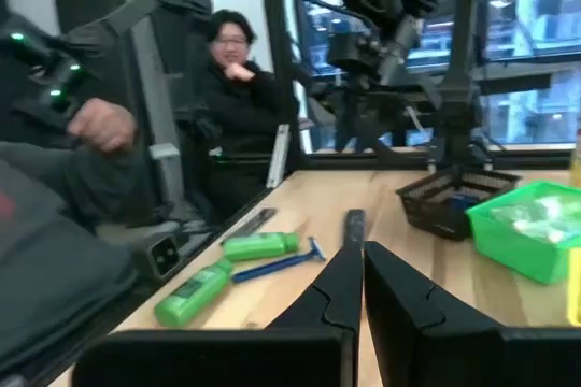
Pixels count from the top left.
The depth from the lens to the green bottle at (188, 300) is thirty-six centimetres.
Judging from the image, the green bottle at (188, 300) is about ten centimetres long.
